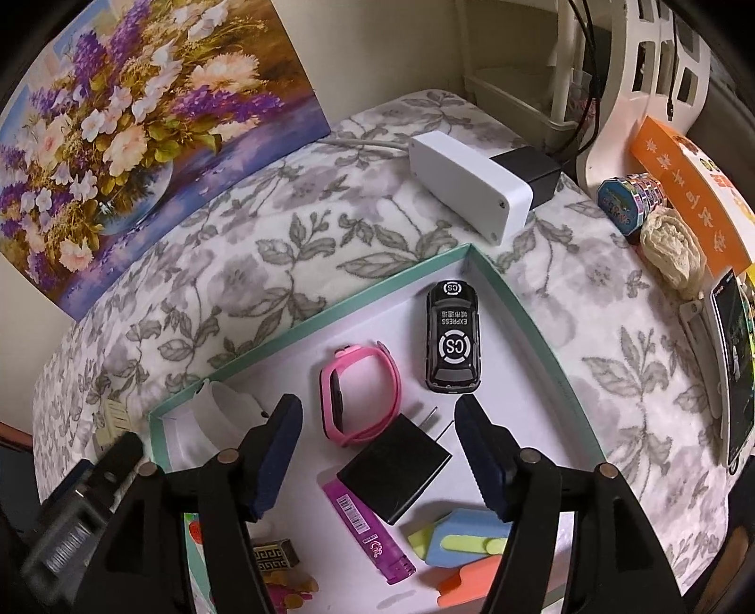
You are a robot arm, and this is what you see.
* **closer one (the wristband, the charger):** the charger
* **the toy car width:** 3.1 cm
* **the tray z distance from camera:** 15.0 cm
